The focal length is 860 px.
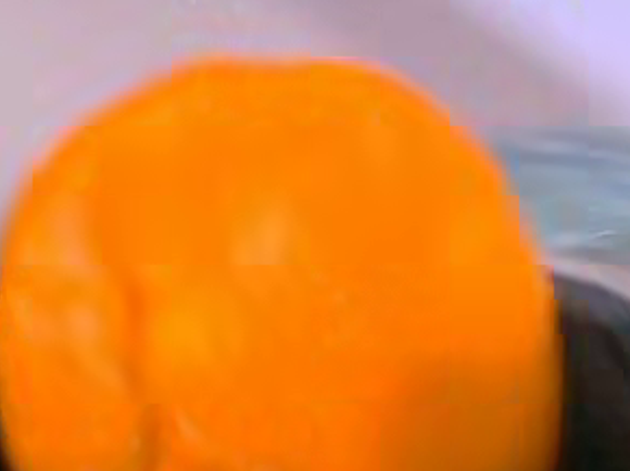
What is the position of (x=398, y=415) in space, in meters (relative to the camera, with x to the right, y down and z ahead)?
(0.007, 0.015, 0.071)

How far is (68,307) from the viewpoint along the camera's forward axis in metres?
0.071

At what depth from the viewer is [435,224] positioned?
77 millimetres

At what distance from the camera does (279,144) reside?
0.077 meters

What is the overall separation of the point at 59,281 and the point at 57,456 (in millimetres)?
15

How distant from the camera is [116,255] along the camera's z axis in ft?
0.239

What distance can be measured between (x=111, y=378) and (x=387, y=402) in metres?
0.022

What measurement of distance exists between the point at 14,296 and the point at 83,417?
1.3cm

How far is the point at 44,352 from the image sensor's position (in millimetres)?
71

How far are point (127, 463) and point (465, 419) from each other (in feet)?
0.093

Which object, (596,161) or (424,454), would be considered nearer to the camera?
(424,454)

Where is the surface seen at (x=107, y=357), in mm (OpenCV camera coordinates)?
(-17, 10, 70)

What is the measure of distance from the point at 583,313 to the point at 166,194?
39mm

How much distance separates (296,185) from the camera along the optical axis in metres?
0.074

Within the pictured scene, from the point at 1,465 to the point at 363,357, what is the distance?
1.38 inches

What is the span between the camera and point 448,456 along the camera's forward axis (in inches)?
2.90

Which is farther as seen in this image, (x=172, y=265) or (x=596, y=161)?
(x=596, y=161)

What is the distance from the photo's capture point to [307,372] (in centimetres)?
6.9

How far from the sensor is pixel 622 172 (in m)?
0.546

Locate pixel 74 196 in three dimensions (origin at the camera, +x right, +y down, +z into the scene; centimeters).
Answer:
(-2.2, -0.4, 7.6)
